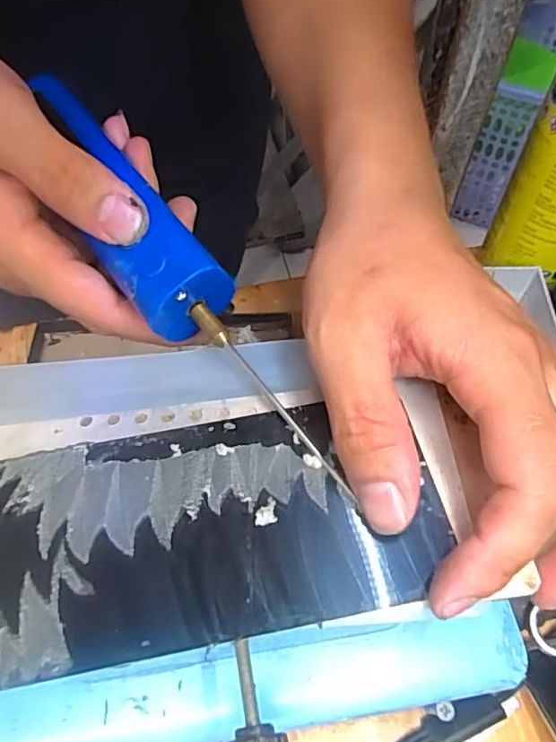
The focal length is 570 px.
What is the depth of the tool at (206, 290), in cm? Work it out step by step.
Edges: (33, 79), (357, 507)
Physical span across the view ≈ 20.4 cm
Span in the image = √((357 − 33)² + (507 − 79)²) = 537 px
Distance from the camera = focal length × physical span ÷ span in the image = 570 × 20.4 ÷ 537 = 21.7 cm
